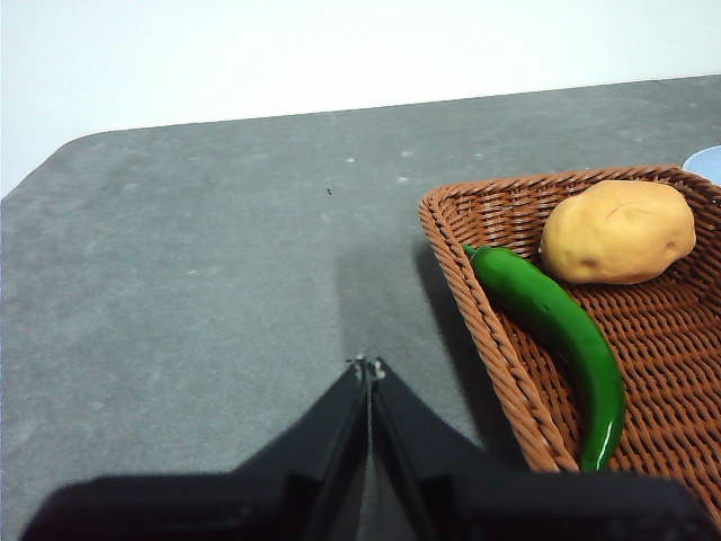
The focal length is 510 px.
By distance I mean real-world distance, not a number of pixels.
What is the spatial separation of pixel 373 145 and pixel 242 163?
0.148 meters

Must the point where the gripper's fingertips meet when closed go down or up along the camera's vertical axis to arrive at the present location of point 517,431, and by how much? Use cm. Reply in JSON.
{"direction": "down", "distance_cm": 3.3}

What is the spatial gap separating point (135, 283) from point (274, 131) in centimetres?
33.4

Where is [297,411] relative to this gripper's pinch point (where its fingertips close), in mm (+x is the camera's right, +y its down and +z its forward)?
(-38, 48, 138)

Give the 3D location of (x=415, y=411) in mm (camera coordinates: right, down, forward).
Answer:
(9, 27, 99)

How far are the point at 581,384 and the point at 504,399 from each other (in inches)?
2.50

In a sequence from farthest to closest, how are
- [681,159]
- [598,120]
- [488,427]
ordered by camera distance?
[598,120] → [681,159] → [488,427]

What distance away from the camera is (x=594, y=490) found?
0.178 ft

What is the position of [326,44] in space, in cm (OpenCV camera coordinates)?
(-5.4, -28.7, 65.0)

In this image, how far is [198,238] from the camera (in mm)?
431

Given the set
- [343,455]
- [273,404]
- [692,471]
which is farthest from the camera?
[273,404]

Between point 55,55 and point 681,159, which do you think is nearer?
point 681,159

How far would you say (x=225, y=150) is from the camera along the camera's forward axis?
603 mm

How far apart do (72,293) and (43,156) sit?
0.423 m

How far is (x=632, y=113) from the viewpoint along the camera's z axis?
2.036 ft

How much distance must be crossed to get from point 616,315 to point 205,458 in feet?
0.790

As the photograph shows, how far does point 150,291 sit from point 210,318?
0.202 feet

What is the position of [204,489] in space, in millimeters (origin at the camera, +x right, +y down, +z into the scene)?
(-17, 23, 55)

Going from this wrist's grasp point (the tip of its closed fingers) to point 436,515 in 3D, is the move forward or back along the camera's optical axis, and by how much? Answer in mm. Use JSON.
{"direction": "back", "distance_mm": 68}

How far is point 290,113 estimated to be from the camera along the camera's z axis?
69.4 centimetres

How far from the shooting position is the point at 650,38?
69.3 cm

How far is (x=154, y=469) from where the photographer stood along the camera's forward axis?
0.811 feet

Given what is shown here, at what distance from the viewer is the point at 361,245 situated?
0.406 m

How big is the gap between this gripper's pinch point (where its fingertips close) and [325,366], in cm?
16.9

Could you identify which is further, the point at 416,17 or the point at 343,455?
the point at 416,17

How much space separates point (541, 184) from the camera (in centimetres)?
35.5

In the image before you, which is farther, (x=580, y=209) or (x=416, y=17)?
(x=416, y=17)
